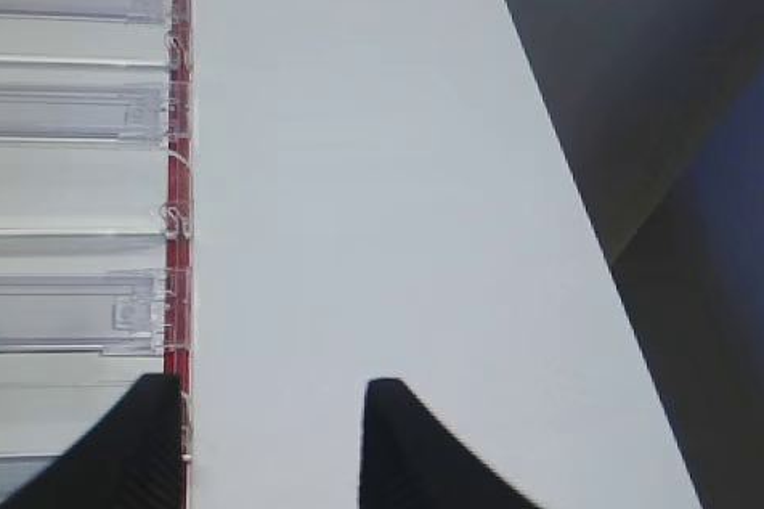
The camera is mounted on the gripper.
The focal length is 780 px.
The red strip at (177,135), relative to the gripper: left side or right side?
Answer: left
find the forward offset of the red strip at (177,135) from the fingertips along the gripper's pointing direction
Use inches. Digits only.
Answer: 11.2
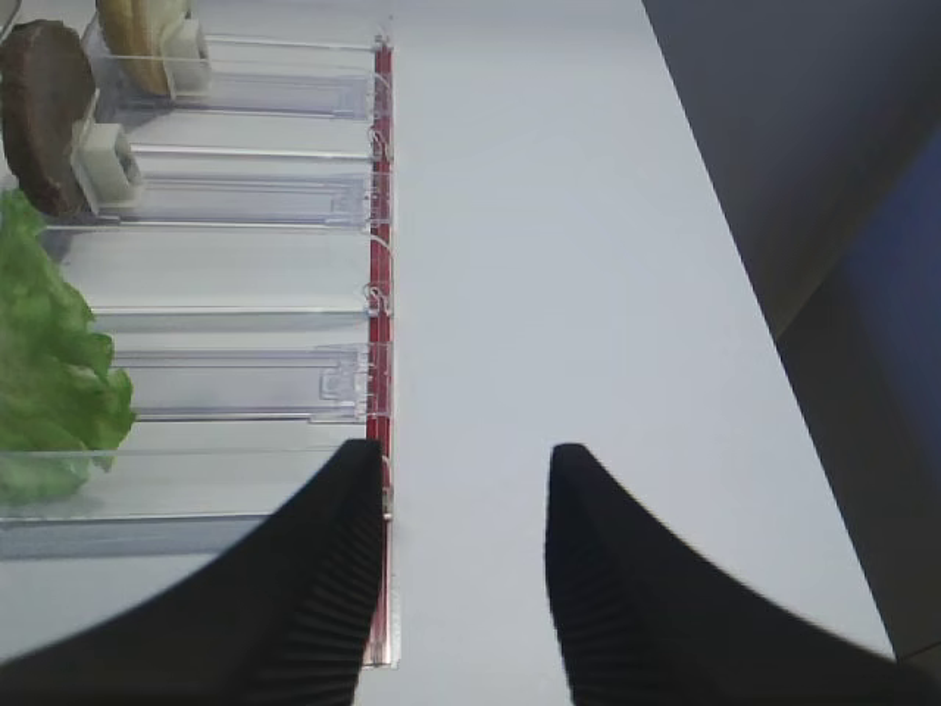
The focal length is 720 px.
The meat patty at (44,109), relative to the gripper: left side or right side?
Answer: left
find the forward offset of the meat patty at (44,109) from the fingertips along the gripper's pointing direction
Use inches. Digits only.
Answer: 8.8
